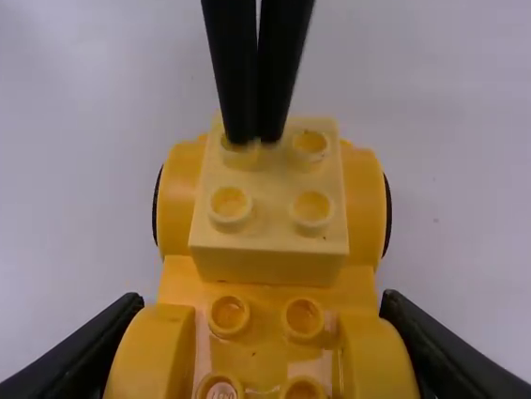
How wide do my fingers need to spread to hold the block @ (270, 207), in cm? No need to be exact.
3 cm, roughly.
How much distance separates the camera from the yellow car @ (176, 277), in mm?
Roughly 88 mm from the viewpoint.
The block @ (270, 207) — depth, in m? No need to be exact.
The block @ (270, 207) sits about 0.08 m away.
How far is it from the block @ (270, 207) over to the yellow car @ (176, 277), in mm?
About 31 mm.
